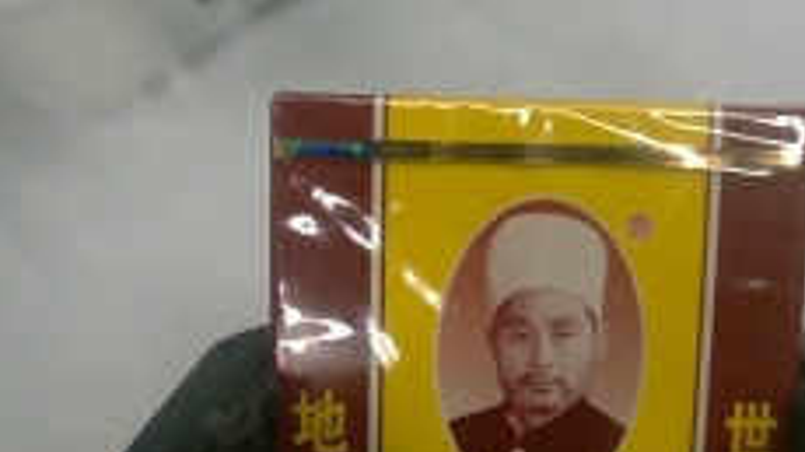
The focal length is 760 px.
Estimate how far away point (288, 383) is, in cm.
8.2
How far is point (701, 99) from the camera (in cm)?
23.0
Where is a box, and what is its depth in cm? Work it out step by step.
Position in the image: (540, 254)
Edges: (281, 423), (785, 423)
Apparent size = 785 - 281 = 504 px
Real size ~ 5.4 cm
Distance = focal length * real size / apparent size = 760 * 5.4 / 504 = 8.1 cm
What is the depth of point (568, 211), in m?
0.080
